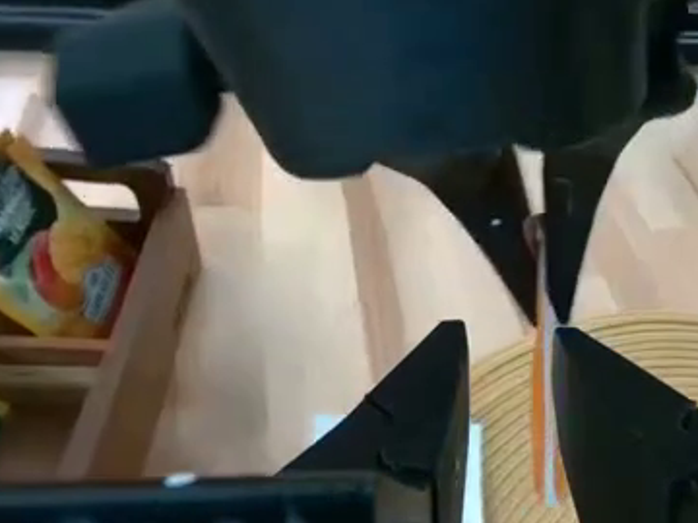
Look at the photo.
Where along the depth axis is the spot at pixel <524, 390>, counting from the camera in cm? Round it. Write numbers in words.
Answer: Twenty-seven centimetres.
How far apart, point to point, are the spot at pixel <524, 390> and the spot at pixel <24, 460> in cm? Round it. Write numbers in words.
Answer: Nineteen centimetres.
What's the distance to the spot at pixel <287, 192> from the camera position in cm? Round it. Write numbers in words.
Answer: Thirty-six centimetres.
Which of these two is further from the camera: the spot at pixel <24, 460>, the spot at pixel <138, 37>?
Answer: The spot at pixel <24, 460>.
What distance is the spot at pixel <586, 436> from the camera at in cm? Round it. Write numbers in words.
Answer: Eight centimetres.
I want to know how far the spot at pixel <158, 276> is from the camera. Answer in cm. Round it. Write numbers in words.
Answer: Twenty-six centimetres.
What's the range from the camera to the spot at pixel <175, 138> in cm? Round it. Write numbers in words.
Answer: Thirteen centimetres.
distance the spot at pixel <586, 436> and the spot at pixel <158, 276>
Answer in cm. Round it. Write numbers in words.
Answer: Twenty-one centimetres.
